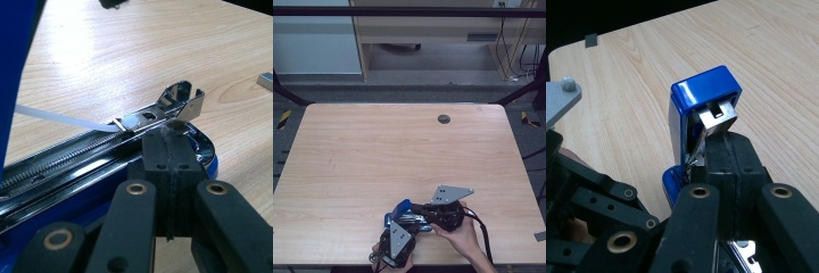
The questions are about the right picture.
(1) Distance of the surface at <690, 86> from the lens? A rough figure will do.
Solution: 10 centimetres
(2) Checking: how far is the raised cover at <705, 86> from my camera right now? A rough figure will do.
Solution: 9 centimetres
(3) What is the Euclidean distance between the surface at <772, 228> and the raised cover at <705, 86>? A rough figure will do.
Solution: 6 centimetres
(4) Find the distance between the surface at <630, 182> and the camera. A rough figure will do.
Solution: 22 centimetres
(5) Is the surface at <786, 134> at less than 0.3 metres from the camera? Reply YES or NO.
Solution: YES
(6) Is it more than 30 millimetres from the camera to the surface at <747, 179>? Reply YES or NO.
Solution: YES
